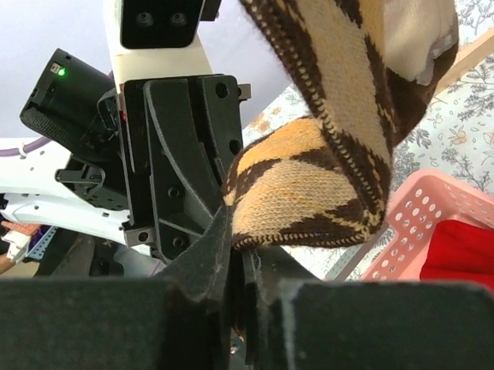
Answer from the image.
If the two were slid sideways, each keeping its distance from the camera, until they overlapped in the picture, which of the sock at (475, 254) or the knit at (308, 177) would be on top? the knit
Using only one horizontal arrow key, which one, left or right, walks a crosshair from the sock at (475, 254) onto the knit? left
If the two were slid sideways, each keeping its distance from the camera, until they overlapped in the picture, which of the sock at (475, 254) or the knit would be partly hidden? the sock
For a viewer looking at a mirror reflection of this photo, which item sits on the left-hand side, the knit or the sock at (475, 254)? the sock
